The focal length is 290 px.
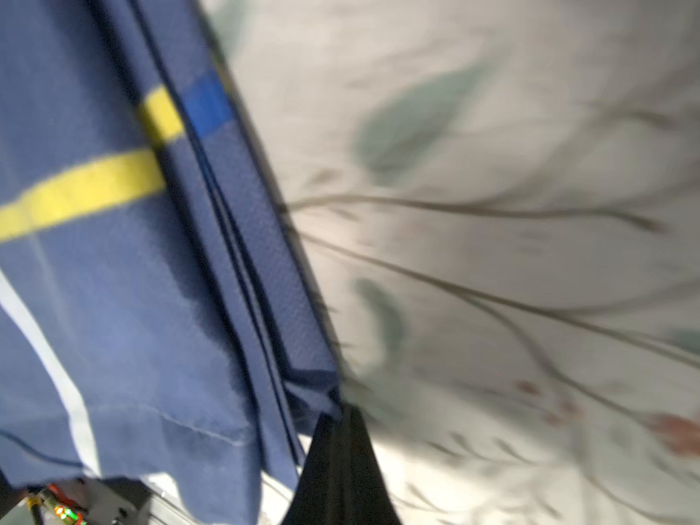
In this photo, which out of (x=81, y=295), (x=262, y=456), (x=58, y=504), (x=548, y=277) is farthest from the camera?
(x=58, y=504)

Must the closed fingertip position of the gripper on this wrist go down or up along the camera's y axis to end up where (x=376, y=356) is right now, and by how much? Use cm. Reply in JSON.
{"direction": "up", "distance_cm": 2.5}

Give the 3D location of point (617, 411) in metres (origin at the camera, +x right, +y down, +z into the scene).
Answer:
(0.062, 0.033, 0.070)

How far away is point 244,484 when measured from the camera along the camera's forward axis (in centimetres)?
10.5

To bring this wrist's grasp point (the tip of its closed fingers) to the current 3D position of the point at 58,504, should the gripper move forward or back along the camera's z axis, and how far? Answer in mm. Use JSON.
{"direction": "forward", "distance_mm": 80}

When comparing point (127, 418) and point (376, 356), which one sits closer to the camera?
point (376, 356)

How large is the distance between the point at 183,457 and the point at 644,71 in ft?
0.512

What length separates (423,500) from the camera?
98mm

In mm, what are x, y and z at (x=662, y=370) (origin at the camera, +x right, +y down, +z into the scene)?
(66, 21, 63)

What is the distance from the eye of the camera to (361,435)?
8.0 centimetres

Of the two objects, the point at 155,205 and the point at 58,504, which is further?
the point at 58,504

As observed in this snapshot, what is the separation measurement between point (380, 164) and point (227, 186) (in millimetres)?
36

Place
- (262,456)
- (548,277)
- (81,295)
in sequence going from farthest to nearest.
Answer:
1. (262,456)
2. (81,295)
3. (548,277)

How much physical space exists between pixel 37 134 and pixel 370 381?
0.097m

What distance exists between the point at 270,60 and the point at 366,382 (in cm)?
7.9

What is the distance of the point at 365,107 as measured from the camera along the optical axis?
0.194 ft

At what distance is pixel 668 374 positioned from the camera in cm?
6.3

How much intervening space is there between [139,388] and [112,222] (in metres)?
0.059

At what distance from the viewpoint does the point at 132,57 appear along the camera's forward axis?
0.196 feet

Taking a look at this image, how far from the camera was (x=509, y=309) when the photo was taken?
6.7 cm

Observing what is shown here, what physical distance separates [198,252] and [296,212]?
0.095 ft

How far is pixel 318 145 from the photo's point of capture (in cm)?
6.4

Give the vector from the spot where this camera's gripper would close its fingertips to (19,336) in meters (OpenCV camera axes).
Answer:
(-0.123, -0.024, 0.012)

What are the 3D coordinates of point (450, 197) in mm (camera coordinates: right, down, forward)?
(21, -13, 62)

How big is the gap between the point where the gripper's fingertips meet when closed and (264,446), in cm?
3.0

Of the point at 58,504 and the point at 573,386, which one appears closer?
the point at 573,386

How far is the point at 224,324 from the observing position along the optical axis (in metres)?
0.085
